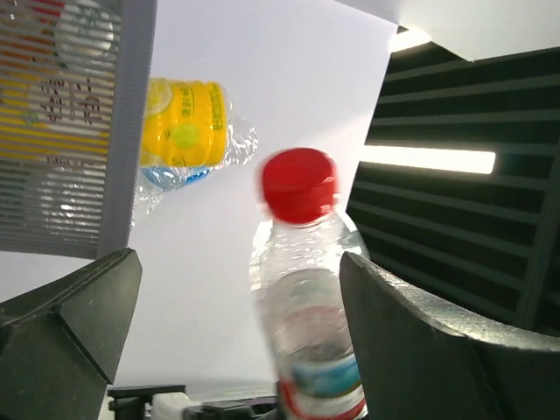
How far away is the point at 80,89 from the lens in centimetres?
22.8

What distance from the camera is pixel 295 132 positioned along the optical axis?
0.925 meters

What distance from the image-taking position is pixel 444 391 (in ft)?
0.229

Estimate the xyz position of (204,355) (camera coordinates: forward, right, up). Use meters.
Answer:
(0.917, -0.187, -0.359)

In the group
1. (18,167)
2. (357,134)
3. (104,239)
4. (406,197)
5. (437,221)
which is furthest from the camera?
(406,197)

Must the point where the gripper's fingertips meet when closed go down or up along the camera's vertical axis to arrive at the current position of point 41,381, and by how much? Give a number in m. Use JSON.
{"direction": "down", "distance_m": 0.019}

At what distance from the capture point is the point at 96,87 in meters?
0.231

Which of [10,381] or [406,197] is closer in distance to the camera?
[10,381]

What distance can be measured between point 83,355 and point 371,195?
2925 mm

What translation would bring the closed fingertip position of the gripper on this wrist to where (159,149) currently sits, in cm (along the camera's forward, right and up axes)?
(11.4, -6.8, 6.1)

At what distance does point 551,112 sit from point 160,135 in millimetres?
2171

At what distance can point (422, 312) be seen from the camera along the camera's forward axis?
8.6 centimetres

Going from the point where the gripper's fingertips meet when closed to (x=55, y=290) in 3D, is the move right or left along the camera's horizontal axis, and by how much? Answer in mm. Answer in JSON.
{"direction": "left", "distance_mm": 41}

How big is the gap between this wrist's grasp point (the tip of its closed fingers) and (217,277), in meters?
0.754

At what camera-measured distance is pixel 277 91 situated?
2.886 ft

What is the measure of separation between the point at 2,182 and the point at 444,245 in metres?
2.411

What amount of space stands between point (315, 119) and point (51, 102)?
0.767 meters

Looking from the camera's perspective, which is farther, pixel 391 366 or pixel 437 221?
pixel 437 221

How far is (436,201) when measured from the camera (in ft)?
7.927

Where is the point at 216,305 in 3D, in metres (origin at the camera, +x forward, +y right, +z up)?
(0.897, -0.153, -0.229)

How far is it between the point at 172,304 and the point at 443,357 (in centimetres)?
84.0

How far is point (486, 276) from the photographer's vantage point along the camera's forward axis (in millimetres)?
2093

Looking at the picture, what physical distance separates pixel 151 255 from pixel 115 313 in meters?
0.713

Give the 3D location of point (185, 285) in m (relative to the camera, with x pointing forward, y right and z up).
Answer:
(0.846, -0.214, -0.172)

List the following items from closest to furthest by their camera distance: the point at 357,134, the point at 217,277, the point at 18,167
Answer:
the point at 18,167 < the point at 217,277 < the point at 357,134

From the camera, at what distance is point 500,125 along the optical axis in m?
2.115

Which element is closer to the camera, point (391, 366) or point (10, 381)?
point (10, 381)
